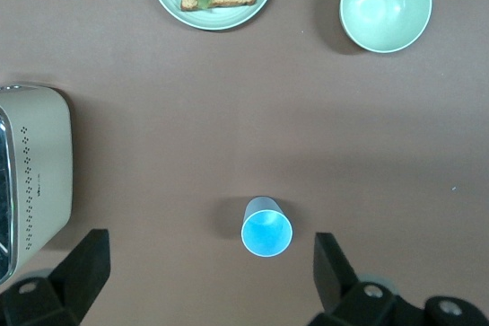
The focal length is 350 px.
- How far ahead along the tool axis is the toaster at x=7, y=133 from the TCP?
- Around 24.8 centimeters forward.
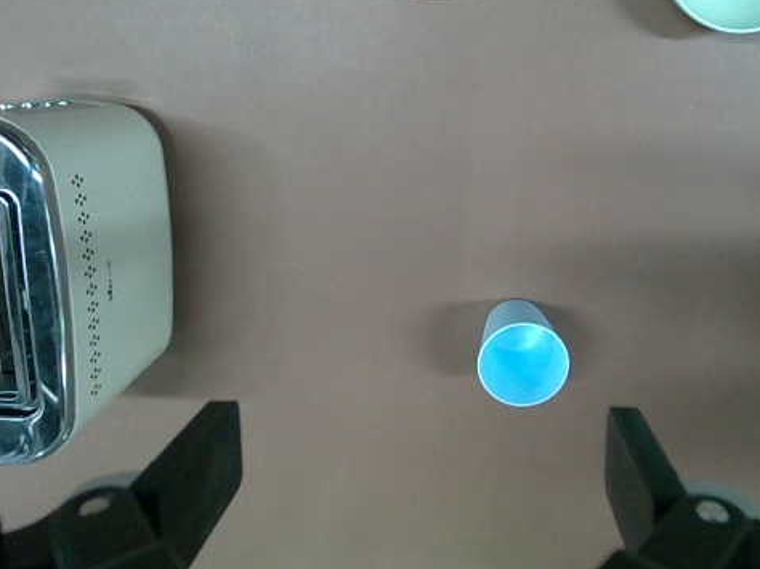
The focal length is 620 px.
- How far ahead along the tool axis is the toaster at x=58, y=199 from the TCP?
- Around 24.9 centimeters forward.
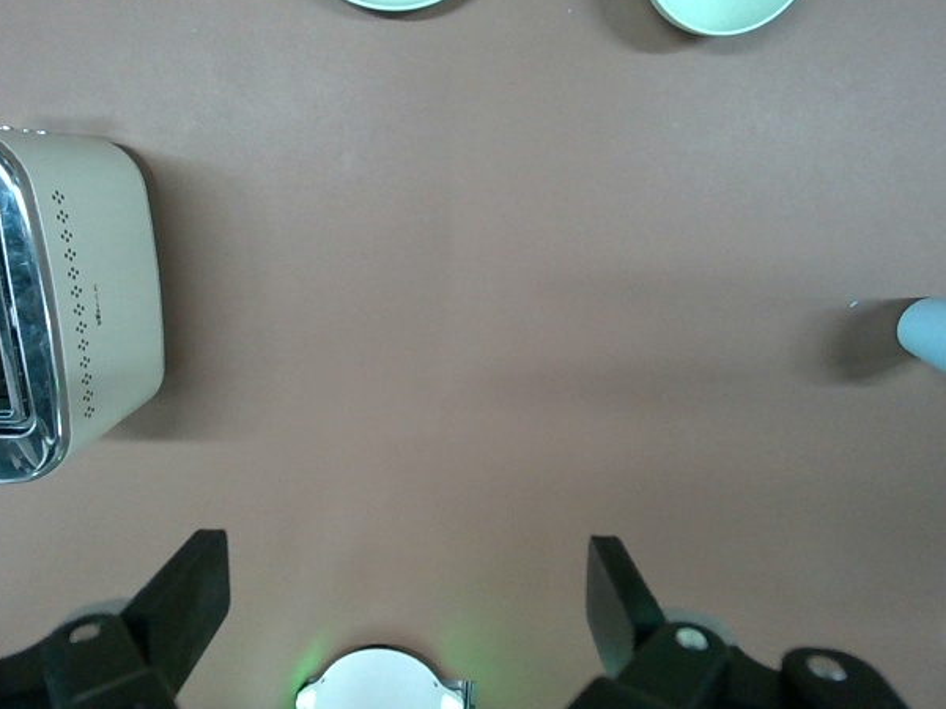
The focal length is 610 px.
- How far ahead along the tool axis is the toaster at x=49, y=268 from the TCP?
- Around 25.2 centimeters forward.
